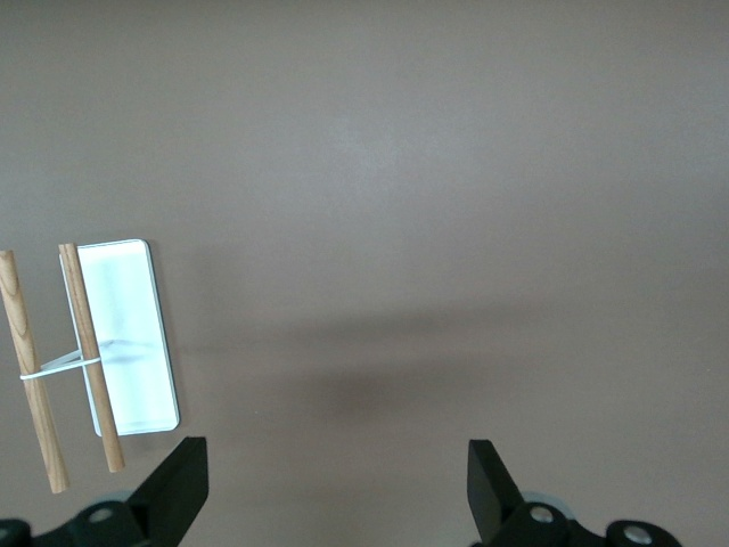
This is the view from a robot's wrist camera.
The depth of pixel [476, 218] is 20.0 inches.
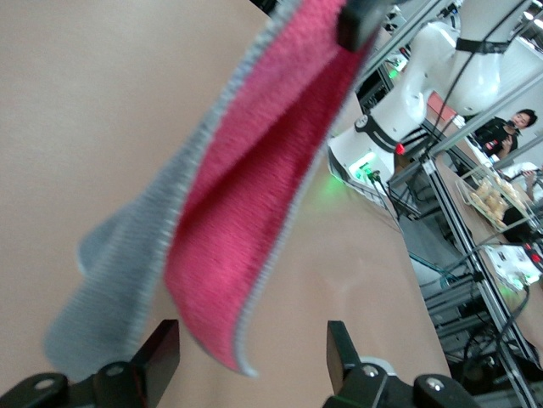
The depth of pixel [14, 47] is 17.4 inches.
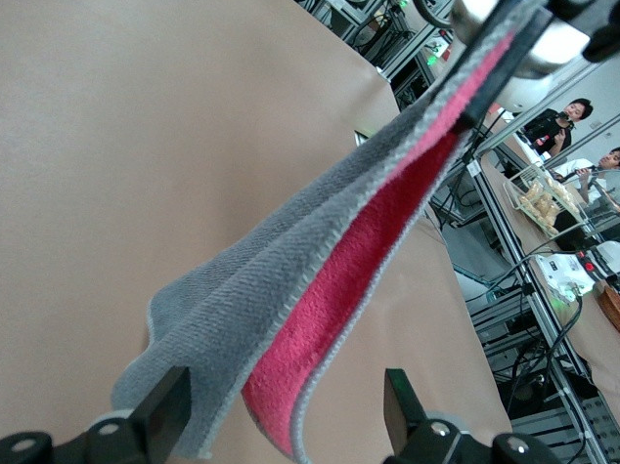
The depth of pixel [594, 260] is 56.8 inches.
